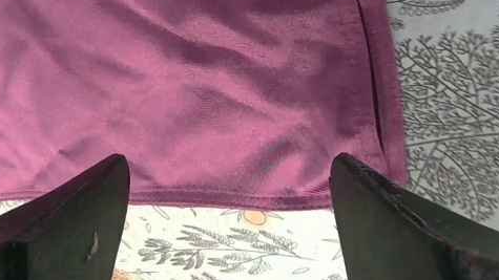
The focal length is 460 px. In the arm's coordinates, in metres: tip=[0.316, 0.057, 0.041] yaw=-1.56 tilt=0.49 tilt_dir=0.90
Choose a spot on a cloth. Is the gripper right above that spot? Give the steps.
Cloth: pixel (64, 6)
Spot straight below the gripper: (267, 102)
Offset right in the picture ≈ -0.092 m
Offset up in the picture ≈ 0.028 m
Picture right, in the arm's axes = (cos(yaw), sin(yaw)) = (cos(-1.56), sin(-1.56)) = (0.011, -1.000)
Picture up, in the arm's axes = (-sin(yaw), cos(yaw)) = (1.000, 0.011)
Move = offset right × picture right + offset up × picture up = -0.092 × (0.011, -1.000) + 0.028 × (1.000, 0.011) = (0.027, 0.092) m
Target = tip + move = (0.316, 0.057) + (0.027, 0.092) = (0.343, 0.149) m
Length of the move = √(0.027² + 0.092²) = 0.096 m
Lined up (within 0.02 m)? 0.096 ≥ 0.02, so no
